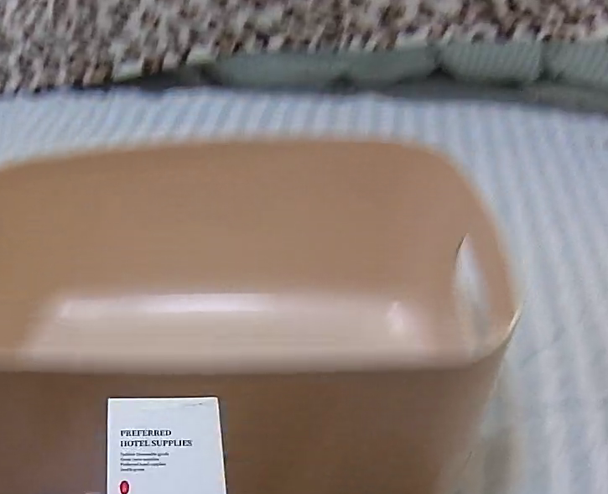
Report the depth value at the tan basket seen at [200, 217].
I'd say 39.6 cm.

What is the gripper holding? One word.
Unclear

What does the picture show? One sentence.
A tan plastic bin with a handle hole sits on a pale striped cloth, with a small white box printed with "Preferred Hotel Supplies" in front of it.

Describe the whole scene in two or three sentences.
A smooth tan bin with a cut-out handle on its right side rests on a light striped fabric. A white box with dark lettering and a red mark is at the bottom of the view. Behind the fabric are a greyish-green quilted edge and a speckled brown and white surface.

